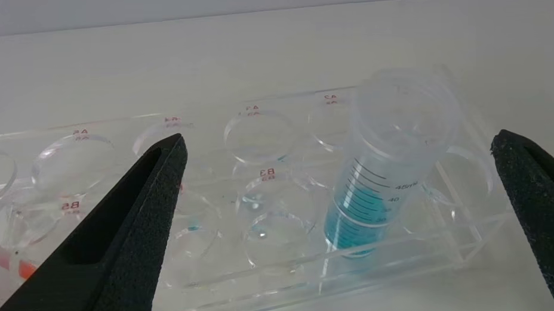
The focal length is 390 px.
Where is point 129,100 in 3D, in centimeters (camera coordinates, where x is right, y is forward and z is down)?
(-10.7, 29.1, -4.0)

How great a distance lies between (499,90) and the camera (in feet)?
0.979

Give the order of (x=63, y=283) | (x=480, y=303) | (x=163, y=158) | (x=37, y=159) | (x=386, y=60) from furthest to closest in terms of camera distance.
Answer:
1. (x=386, y=60)
2. (x=37, y=159)
3. (x=480, y=303)
4. (x=163, y=158)
5. (x=63, y=283)

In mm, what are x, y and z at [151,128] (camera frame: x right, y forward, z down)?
(-86, 276, -18)

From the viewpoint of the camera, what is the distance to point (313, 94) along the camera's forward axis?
294 mm

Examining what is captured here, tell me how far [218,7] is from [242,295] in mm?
251

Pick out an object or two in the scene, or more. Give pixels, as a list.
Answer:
- clear tube rack (267, 226)

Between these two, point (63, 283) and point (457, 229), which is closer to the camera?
point (63, 283)

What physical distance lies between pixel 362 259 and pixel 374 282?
0.045ft

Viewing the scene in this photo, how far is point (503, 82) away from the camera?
30.4cm

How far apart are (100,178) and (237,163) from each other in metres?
0.084

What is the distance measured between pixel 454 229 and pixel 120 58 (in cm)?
27.8

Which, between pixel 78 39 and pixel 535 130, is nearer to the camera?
pixel 535 130

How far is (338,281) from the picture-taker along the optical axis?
0.682 feet

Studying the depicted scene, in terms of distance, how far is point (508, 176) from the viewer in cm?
10.6

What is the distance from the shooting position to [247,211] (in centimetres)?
23.1

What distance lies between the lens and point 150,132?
273 mm

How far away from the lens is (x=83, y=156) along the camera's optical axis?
0.262 m
